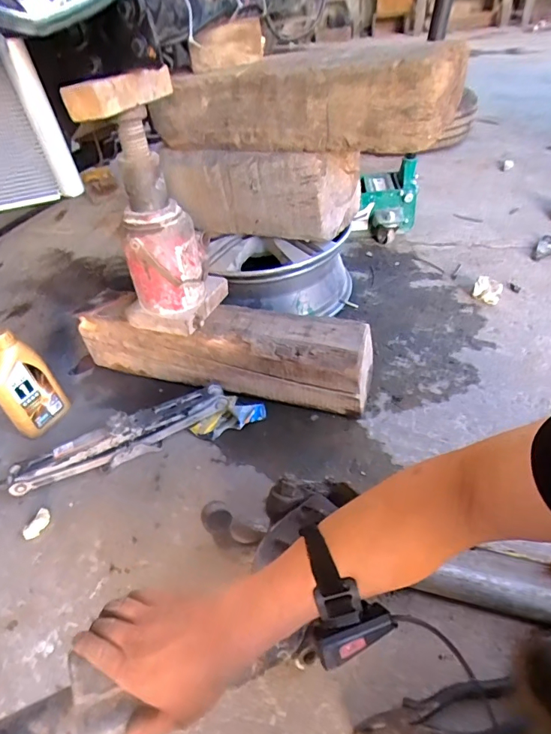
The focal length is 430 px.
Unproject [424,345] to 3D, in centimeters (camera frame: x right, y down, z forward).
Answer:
(33.9, -4.9, 98.6)

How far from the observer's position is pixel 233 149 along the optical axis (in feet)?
2.939

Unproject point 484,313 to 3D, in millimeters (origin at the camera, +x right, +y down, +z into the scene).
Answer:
(507, -130, 1051)

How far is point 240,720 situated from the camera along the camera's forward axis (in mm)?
523

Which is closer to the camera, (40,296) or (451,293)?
(451,293)

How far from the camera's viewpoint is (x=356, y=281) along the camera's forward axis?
1.199 metres

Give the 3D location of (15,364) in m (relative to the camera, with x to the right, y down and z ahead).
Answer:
(-0.485, -0.005, 0.810)

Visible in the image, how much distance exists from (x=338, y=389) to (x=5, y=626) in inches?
24.92

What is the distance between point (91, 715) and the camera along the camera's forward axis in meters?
0.383

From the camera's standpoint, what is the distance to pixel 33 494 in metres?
0.785

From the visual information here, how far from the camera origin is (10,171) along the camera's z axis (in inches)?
25.00

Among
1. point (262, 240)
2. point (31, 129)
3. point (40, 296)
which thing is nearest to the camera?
point (31, 129)

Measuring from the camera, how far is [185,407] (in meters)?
0.839

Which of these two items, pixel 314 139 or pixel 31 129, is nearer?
pixel 31 129

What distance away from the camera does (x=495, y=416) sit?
81.5cm

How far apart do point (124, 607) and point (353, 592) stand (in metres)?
0.226

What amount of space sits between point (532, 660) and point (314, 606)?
1.159 ft

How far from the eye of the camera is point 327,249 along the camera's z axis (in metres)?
0.977

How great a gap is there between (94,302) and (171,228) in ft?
1.073

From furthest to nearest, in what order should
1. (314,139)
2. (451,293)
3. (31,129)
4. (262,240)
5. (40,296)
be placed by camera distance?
(40,296), (451,293), (262,240), (314,139), (31,129)

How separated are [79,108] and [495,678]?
91.9cm

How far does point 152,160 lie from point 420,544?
689 mm

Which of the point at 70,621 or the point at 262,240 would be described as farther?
the point at 262,240
